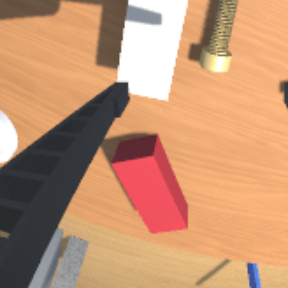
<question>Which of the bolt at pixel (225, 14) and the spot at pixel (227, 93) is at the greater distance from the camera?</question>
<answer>spot at pixel (227, 93)</answer>
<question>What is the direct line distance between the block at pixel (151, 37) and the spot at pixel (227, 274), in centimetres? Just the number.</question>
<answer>235.1</answer>
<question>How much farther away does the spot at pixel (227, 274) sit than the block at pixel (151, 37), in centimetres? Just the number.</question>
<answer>195.4</answer>
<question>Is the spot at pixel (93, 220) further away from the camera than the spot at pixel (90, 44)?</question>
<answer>Yep</answer>
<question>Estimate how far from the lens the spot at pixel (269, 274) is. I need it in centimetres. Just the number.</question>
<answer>216.9</answer>
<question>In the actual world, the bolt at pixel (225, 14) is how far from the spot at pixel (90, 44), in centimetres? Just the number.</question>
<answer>15.2</answer>
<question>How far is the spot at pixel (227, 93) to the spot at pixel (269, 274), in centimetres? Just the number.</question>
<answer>235.1</answer>
